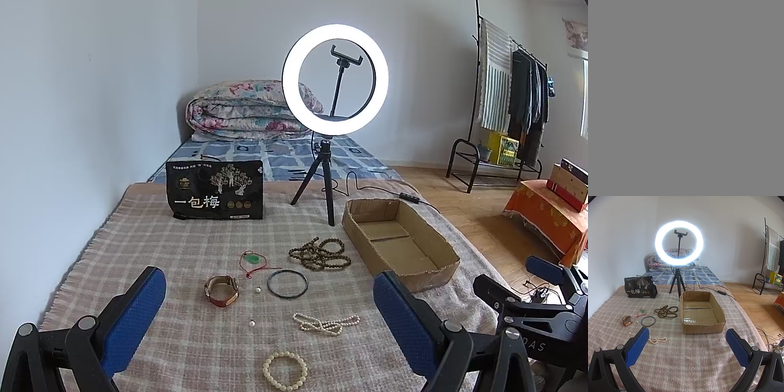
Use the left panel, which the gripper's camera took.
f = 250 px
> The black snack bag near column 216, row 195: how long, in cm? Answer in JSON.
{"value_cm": 23.8}
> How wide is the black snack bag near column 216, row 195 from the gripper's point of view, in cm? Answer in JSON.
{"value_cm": 14.3}
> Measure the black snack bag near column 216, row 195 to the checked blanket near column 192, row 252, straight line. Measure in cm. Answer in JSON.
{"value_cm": 15.6}
